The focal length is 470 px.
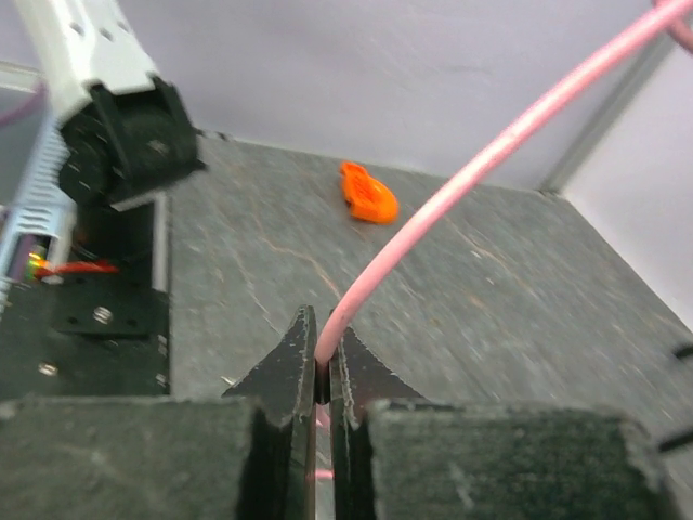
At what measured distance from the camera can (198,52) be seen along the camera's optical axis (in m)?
0.606

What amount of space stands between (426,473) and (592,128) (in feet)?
3.163

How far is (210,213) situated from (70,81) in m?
0.208

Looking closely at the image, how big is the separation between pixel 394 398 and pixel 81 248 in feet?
1.230

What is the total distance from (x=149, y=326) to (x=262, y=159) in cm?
31.4

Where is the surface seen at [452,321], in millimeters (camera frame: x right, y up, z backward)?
(112, -65, -504)

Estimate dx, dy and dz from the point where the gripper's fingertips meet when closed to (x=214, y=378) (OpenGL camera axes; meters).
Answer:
(-0.093, -0.073, -0.203)

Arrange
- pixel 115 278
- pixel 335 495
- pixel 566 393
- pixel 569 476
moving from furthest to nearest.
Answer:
1. pixel 566 393
2. pixel 115 278
3. pixel 335 495
4. pixel 569 476

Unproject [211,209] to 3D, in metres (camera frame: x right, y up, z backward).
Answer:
(-0.145, 0.054, -0.496)

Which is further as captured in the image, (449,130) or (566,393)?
(449,130)

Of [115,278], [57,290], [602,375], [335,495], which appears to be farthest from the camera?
[602,375]

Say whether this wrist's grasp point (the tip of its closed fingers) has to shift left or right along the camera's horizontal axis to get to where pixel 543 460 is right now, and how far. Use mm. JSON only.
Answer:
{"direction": "right", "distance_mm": 20}

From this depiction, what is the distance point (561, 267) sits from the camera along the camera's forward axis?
2.224ft

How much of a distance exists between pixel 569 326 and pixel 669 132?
16.26 inches

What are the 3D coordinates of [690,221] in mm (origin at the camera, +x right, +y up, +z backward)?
(515, 58, -715)

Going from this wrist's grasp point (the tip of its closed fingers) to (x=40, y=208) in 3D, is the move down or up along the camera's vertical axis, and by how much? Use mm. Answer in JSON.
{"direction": "up", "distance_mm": 64}

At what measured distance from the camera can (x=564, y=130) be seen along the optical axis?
0.856m

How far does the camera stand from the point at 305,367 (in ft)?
0.307

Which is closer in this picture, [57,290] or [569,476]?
[569,476]

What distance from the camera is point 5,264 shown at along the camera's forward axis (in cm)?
35.4

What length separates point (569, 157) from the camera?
892mm

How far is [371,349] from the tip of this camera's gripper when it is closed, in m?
0.291

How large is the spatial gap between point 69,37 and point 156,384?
23.9cm

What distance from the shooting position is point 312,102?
692mm

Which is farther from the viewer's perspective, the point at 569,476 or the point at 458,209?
the point at 458,209

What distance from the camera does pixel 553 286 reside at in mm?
631

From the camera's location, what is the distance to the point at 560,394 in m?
0.479
